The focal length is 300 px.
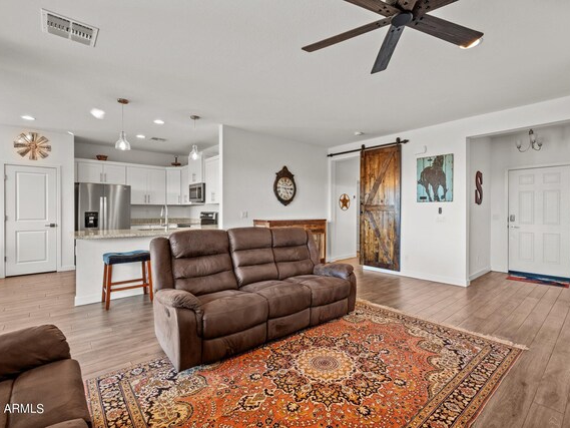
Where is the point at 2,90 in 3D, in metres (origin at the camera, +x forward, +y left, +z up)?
(3.73, 3.42, 1.49)

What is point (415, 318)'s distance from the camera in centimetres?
330

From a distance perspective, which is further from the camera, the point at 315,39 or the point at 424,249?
the point at 424,249

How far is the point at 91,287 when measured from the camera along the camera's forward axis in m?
3.94

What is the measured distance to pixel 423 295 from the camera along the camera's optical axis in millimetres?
4227

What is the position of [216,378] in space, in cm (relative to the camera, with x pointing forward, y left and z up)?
(219, 49, -119)

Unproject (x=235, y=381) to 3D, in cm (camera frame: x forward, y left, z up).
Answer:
(215, 35, -119)

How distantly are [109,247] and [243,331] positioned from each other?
2.61 meters

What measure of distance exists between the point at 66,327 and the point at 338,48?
3807mm

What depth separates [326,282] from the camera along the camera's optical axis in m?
3.22

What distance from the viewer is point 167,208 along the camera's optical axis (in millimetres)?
7799

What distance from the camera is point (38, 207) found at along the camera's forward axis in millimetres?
5659

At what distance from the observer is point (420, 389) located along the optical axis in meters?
2.03

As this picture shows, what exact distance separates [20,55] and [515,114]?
5786 millimetres

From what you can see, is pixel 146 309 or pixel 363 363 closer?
pixel 363 363

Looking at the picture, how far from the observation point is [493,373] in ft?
7.24

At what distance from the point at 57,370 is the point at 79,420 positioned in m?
0.53

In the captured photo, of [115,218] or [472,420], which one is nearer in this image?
[472,420]

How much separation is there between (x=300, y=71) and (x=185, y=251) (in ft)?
7.05

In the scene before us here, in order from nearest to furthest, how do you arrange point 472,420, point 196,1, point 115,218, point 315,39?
point 472,420 < point 196,1 < point 315,39 < point 115,218

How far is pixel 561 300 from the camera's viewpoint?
12.7 feet

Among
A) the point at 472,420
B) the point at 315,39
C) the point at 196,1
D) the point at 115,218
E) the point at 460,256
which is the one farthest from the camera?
the point at 115,218

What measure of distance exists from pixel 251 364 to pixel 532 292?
14.0 feet
